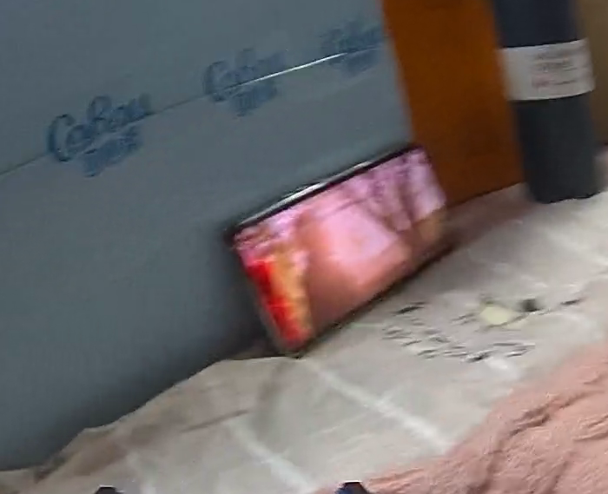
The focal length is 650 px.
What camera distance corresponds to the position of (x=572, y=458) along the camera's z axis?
0.160m

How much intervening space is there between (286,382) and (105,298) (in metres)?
0.091

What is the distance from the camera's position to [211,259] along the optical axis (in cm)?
31.8

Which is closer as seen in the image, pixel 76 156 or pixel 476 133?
pixel 76 156

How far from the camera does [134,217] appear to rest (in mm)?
290

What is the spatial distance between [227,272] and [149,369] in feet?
0.206

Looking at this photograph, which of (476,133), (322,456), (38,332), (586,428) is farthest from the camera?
(476,133)

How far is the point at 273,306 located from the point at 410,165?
0.463ft

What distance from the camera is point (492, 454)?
0.577ft

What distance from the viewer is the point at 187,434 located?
10.34 inches

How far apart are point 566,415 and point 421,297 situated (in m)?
0.160

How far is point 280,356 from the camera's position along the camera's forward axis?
321 mm

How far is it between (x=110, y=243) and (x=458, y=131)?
300 millimetres

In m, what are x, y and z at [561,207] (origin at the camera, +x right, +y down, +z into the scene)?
(0.183, -0.032, 0.434)

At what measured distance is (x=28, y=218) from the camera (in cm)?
25.6

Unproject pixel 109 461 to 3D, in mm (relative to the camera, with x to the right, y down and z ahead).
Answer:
(-82, 90, 255)

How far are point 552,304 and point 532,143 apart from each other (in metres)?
0.184

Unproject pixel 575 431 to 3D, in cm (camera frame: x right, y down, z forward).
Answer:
(8.5, 5.4, 18.1)

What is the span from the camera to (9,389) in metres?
0.254

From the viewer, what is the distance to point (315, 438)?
24.2 cm

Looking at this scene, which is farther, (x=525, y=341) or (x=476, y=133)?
(x=476, y=133)

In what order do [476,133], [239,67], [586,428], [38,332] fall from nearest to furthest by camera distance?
[586,428] → [38,332] → [239,67] → [476,133]

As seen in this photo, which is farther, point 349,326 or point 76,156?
point 349,326
